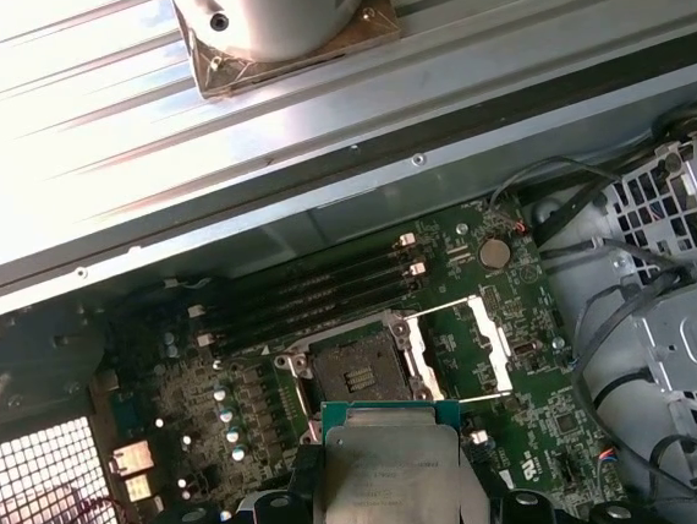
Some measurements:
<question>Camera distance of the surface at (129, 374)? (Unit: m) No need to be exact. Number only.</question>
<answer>0.33</answer>
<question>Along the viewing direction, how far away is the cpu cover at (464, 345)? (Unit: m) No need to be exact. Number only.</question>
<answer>0.32</answer>
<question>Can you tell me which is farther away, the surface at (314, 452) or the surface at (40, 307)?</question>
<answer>surface at (40, 307)</answer>
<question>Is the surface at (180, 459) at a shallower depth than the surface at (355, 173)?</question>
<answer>No</answer>
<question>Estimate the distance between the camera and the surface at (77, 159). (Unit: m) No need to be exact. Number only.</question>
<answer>0.38</answer>
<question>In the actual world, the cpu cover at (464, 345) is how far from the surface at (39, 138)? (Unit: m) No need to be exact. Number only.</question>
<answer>0.36</answer>
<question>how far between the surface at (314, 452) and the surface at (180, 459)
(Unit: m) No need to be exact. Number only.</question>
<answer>0.22</answer>
